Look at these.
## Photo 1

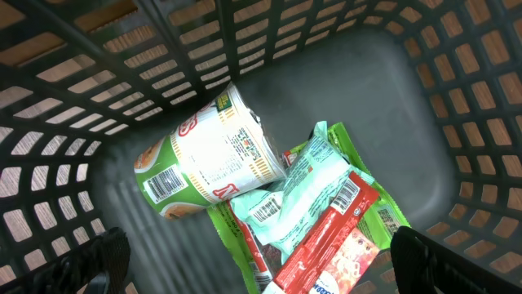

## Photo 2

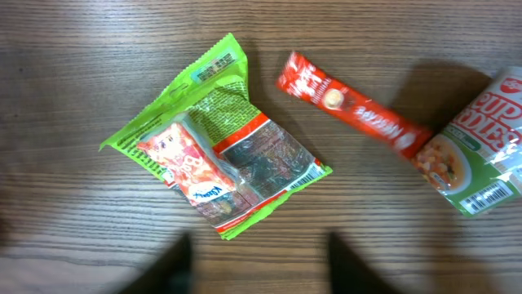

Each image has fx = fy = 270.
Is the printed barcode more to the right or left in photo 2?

right

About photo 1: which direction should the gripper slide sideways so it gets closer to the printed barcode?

left

